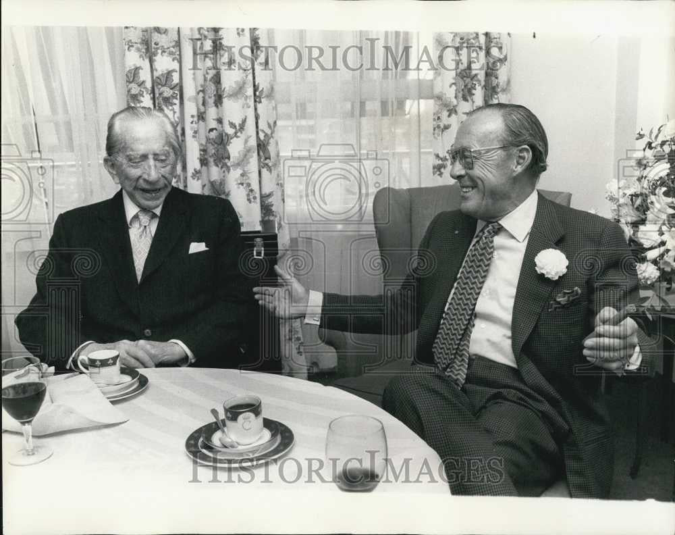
| camera depth of the suit trousers at 482,428 | 1.42 m |
| distance from camera to the saucer at 236,452 | 1.14 m |
| nearer the camera, pixel 41,214 or the wine glass at 356,452 | the wine glass at 356,452 |
| the man wearing eyeglasses at 505,323 camera range | 1.53 m |
